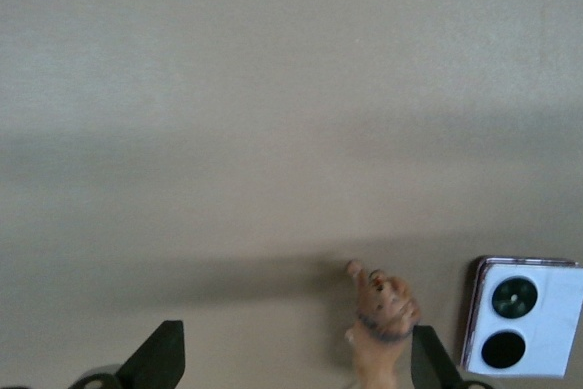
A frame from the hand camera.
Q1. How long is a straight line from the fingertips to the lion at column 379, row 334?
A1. Distance from the claw tips to the lion at column 379, row 334 is estimated at 0.061 m.

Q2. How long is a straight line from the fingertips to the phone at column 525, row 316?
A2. Distance from the claw tips to the phone at column 525, row 316 is estimated at 0.173 m.

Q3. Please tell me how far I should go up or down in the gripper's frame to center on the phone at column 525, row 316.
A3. The up/down move of the end effector in its own frame that lines it up with the phone at column 525, row 316 is 0.023 m down.

